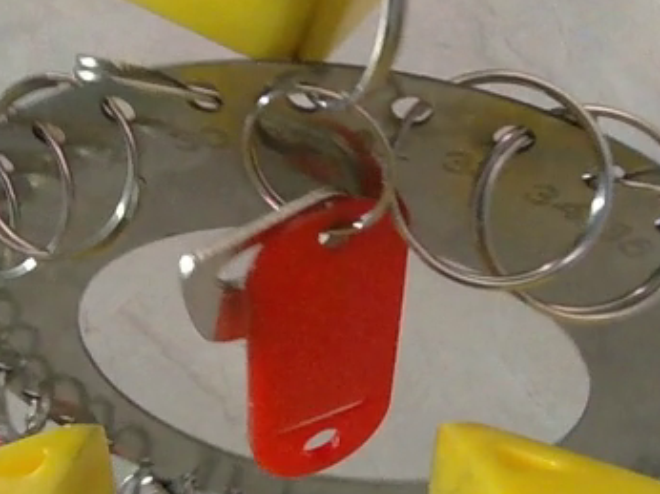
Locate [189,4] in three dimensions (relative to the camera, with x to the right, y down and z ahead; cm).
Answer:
(-1.6, -2.7, 8.0)

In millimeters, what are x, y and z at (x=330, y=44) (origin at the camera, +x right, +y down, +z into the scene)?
(0, -21, 78)

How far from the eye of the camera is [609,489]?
0.252 ft

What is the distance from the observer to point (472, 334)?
14.18 inches

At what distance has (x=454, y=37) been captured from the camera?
1.715 ft

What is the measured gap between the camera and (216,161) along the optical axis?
0.317 feet

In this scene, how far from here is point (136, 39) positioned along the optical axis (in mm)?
475

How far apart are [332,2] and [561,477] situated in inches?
2.07

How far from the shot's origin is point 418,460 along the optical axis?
0.32 m

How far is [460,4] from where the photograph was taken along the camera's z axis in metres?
0.55

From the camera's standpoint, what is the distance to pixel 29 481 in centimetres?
7.5

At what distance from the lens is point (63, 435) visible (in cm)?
8.6

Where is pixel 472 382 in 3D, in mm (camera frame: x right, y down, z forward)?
(62, 59, 343)
